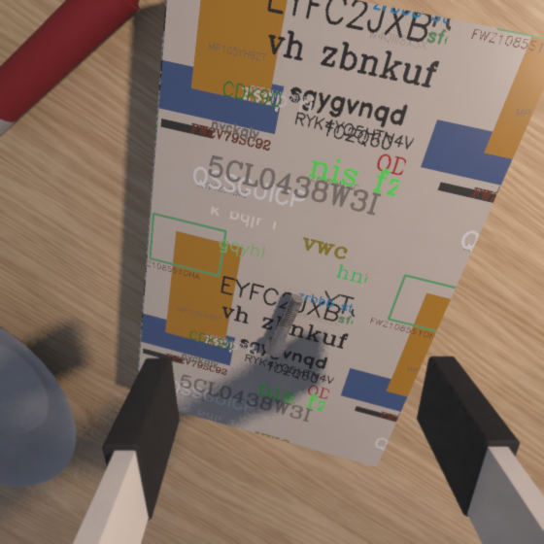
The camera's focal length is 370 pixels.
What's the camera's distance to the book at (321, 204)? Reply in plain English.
Roughly 15.0 cm.
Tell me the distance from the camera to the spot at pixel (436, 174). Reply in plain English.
It's 13.9 cm away.
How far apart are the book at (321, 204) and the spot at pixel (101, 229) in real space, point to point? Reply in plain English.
roughly 12.6 cm
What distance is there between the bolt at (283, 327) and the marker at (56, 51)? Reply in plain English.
I get 15.2 cm.
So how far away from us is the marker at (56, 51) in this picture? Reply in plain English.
15.8 cm from the camera.
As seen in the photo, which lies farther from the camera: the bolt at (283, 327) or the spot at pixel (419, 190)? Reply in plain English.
The bolt at (283, 327) is the more distant one.
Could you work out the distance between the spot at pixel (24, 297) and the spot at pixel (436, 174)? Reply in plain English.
Close to 23.8 cm.
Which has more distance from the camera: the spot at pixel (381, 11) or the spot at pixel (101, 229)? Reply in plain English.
It would be the spot at pixel (101, 229).
